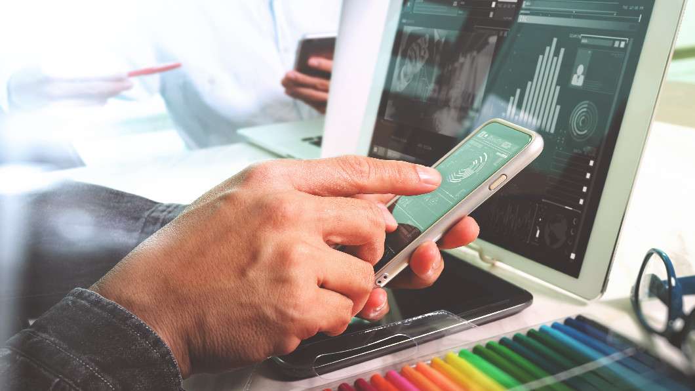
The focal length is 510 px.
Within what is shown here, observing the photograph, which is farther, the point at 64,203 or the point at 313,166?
the point at 64,203

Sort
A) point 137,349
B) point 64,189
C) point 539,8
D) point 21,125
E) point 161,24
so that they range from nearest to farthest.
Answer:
point 137,349, point 539,8, point 64,189, point 21,125, point 161,24

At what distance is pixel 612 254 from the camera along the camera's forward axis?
16.5 inches

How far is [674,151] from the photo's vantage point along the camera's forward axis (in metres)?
0.47

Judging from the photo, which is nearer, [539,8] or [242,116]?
[539,8]

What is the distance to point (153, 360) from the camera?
0.95 feet

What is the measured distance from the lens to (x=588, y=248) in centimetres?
43

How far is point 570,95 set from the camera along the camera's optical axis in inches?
17.6

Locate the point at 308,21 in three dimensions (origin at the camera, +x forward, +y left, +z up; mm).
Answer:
(1369, 104, 464)

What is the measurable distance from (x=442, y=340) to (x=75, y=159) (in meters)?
0.75

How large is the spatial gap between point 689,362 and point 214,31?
1.21m

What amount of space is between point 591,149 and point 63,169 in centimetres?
72

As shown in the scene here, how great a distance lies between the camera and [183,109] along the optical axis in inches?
43.8

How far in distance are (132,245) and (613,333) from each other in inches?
16.8

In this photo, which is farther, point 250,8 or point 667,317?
point 250,8

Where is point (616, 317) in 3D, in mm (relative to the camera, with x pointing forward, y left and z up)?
(415, -217, -99)

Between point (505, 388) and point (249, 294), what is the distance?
0.17 metres

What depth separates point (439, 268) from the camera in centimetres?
40

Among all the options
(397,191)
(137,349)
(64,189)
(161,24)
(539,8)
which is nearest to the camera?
(137,349)

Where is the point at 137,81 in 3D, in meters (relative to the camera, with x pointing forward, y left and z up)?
(1.06, 0.43, 0.23)

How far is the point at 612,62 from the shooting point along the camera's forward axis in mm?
424

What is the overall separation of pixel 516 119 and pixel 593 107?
68 millimetres

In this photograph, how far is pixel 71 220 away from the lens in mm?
518
